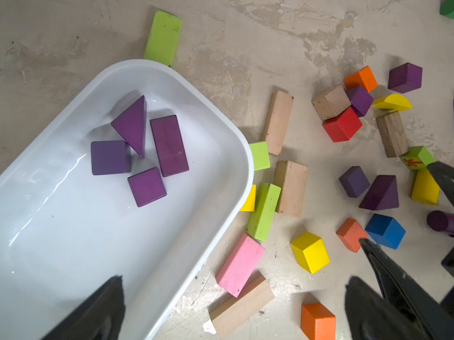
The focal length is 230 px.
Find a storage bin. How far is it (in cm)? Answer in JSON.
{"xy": [41, 241], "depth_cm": 22.2}
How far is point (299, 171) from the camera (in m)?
0.272
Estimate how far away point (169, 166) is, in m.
0.244
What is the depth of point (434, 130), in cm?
36.9
